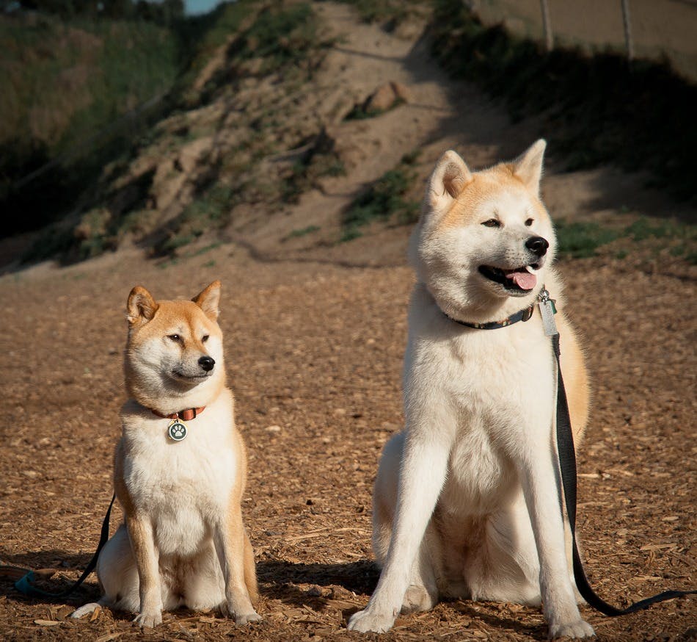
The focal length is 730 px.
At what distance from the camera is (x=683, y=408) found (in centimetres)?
587

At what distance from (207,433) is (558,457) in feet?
4.54

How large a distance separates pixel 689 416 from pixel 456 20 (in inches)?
741

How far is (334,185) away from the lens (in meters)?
17.9

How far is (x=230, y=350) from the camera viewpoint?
8.78 m

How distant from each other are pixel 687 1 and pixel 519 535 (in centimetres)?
1403

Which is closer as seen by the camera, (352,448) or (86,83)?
(352,448)

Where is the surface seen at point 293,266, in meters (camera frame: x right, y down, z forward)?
(-1.03, -1.03, 13.88)

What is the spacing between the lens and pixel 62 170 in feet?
104

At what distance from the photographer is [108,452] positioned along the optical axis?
559 cm

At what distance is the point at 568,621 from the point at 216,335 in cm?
183

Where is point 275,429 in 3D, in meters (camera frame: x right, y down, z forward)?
(-0.59, 0.87, 5.93)

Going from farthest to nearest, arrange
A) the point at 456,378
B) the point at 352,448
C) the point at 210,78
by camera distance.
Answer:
the point at 210,78, the point at 352,448, the point at 456,378

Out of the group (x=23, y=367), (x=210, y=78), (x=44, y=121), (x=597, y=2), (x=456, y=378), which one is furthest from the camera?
(x=44, y=121)

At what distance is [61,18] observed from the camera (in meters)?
38.1

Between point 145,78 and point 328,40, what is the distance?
1369 centimetres

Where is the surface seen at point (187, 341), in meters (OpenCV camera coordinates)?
(-0.69, 0.09, 3.14)

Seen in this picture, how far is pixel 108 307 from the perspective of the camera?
1192 centimetres

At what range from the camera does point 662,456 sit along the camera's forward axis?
501cm

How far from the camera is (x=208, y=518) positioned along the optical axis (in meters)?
2.95

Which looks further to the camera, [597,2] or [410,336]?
[597,2]

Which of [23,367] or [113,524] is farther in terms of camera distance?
[23,367]

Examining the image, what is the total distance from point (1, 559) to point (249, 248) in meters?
12.7
